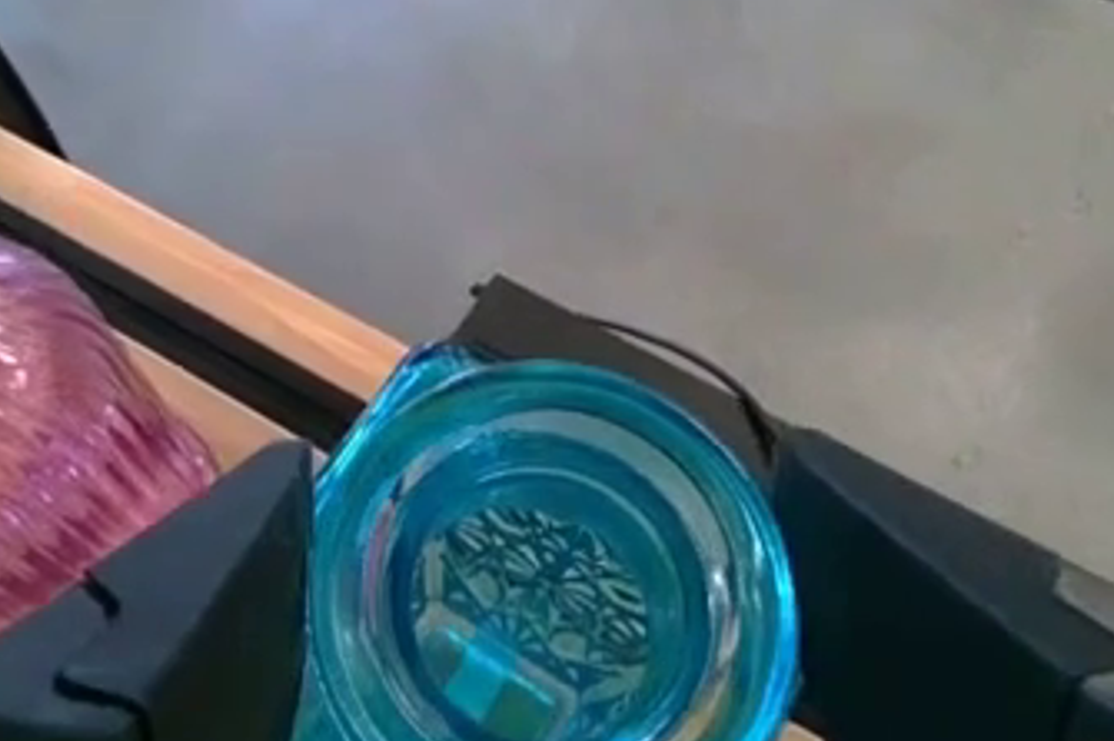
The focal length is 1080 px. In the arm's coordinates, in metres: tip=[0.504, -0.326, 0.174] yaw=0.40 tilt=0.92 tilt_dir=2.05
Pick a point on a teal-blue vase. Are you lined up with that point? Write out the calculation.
Teal-blue vase: pixel (547, 596)
Going straight down, the gripper lands at: (548, 482)
Gap right in the image ≈ -0.001 m
Gap up in the image ≈ -0.010 m
Image right, in the arm's axes = (cos(yaw), sin(yaw)) = (cos(0.40), sin(0.40)) = (0.921, 0.389)
Image up, in the arm's axes = (-sin(yaw), cos(yaw)) = (-0.389, 0.921)
Move = gap right * image right + gap up * image up = -0.001 * (0.921, 0.389) + (-0.010) * (-0.389, 0.921) = (0.003, -0.010) m
Target = tip + move = (0.504, -0.326) + (0.003, -0.010) = (0.507, -0.336) m
Length of the move = sqrt(0.003^2 + (-0.010)^2) = 0.010 m
Lined up (within 0.02 m)? 0.010 < 0.02, so yes
